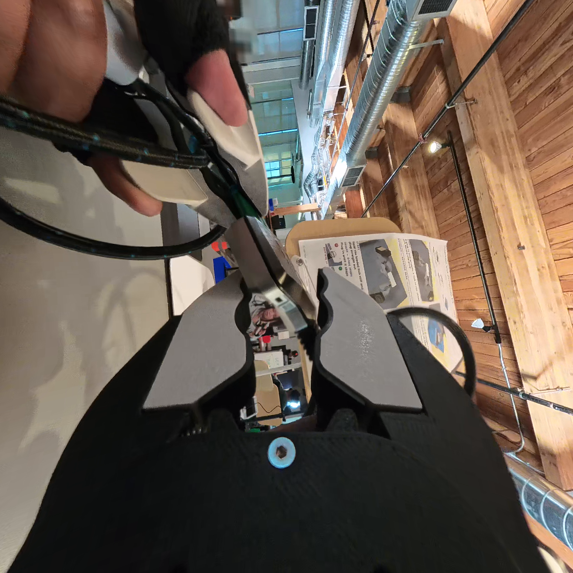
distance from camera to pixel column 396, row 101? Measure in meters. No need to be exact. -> About 3.53 meters
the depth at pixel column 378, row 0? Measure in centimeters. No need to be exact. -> About 316 centimeters
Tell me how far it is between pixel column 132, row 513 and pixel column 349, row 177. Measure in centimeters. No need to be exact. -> About 484 centimeters
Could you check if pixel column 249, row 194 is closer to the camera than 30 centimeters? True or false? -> True
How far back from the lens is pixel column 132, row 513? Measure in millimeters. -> About 42 millimeters
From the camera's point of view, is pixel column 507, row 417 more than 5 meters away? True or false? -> False
